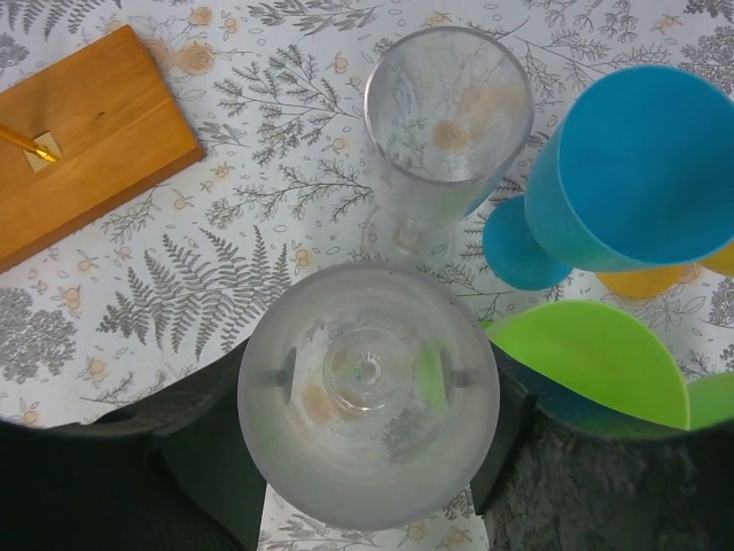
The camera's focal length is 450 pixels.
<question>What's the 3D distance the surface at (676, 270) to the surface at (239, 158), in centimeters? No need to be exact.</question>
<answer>35 cm</answer>
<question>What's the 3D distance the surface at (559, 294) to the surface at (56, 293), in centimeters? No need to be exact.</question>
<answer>39 cm</answer>
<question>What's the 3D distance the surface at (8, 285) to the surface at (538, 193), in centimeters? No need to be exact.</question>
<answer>39 cm</answer>
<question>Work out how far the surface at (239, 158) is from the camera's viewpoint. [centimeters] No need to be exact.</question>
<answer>36 cm</answer>
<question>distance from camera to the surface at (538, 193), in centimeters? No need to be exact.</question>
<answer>21 cm</answer>
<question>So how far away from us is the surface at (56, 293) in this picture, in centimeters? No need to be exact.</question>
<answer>35 cm</answer>
